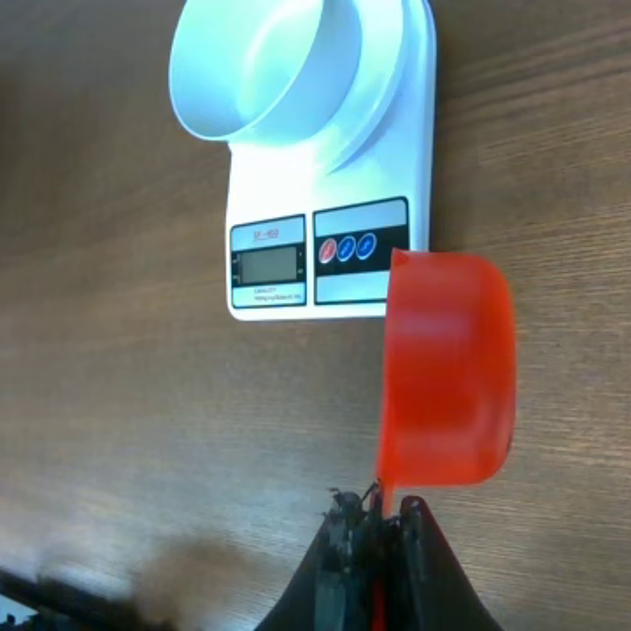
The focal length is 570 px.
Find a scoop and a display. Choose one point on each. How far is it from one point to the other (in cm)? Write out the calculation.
Scoop: at (447, 430), depth ≈ 9.7 cm
Display: at (267, 263), depth ≈ 36.3 cm
Offset across the image ≈ 10.2 cm
Depth offset = 36.3 - 9.7 = 26.6 cm
Total distance = sqrt(offset across the image^2 + depth offset^2) = sqrt(10.2^2 + 26.6^2) = 28.5 cm
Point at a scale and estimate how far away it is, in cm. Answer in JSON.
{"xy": [330, 134], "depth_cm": 31.7}
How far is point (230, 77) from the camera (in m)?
0.355
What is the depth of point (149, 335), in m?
0.458
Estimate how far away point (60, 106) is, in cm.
60.5
